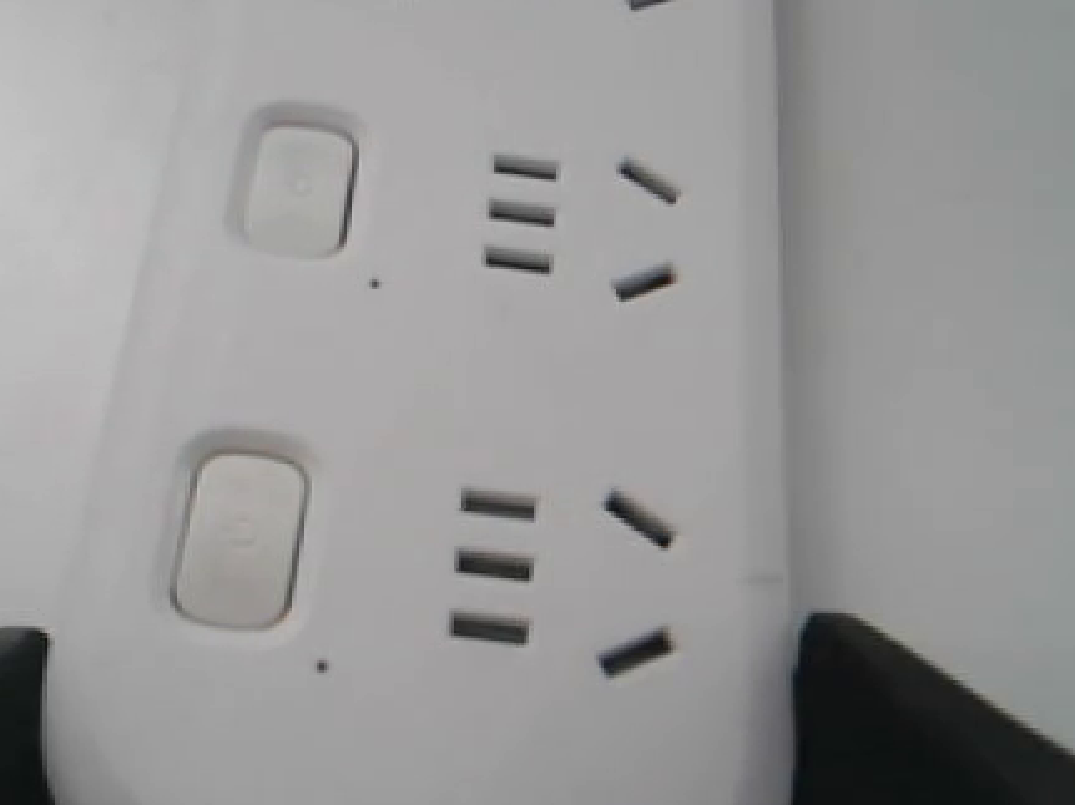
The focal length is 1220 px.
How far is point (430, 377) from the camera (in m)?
0.12
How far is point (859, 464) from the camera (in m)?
0.16
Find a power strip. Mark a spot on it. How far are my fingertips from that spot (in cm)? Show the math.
Where the fingertips would meet: pixel (426, 759), depth: about 12.0 cm
Power strip: pixel (422, 651), depth: about 11.3 cm
Forward = object depth - fingertip depth = 11.3 - 12.0 = -0.7 cm
Right of the fingertips: about 0.0 cm
Down from the fingertips: about -1.2 cm
Total distance = sqrt(forward^2 + right^2 + down^2) = sqrt((-0.7)^2 + 0.0^2 + (-1.2)^2) = 1.4 cm
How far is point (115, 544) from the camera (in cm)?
11.5
